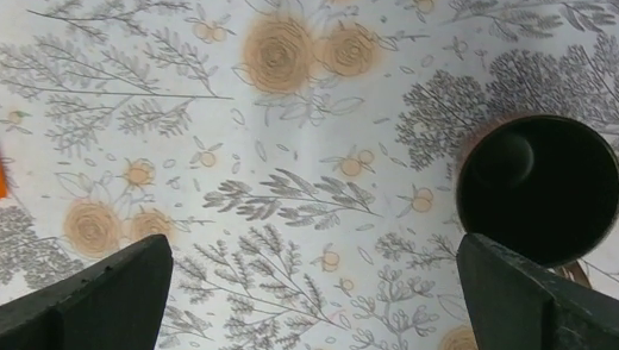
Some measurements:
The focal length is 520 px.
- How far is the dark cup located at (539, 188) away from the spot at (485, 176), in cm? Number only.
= 3.0
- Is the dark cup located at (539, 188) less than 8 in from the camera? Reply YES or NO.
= NO
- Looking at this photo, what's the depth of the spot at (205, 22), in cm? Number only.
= 30.4
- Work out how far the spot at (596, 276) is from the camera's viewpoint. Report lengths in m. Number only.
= 0.301
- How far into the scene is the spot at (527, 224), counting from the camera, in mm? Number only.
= 256
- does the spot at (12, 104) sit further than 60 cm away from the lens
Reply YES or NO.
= NO
